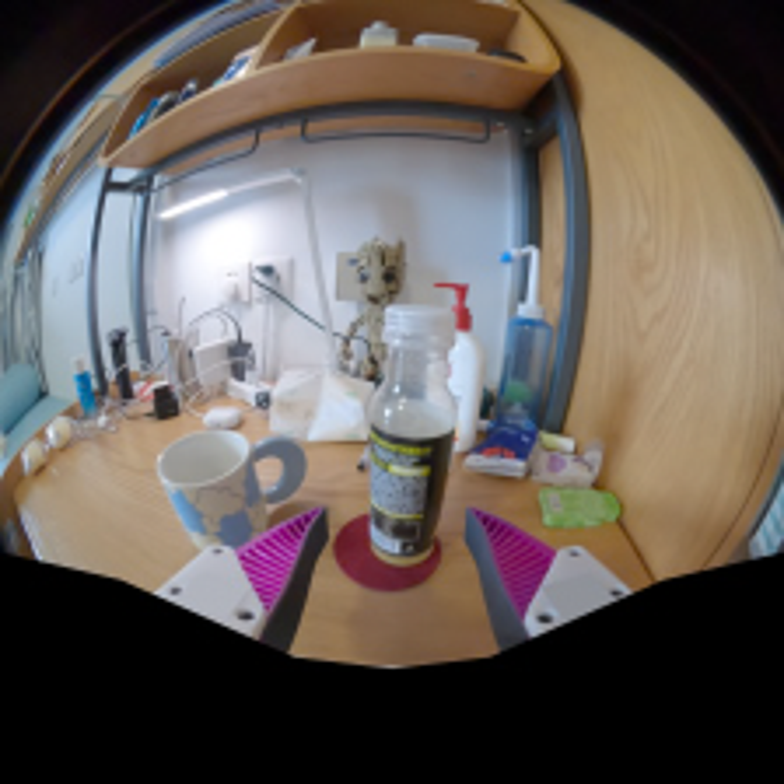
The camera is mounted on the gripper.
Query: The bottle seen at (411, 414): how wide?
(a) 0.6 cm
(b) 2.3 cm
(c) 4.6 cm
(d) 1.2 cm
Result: c
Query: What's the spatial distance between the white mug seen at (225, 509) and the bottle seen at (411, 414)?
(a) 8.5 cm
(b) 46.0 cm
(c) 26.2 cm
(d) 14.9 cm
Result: d
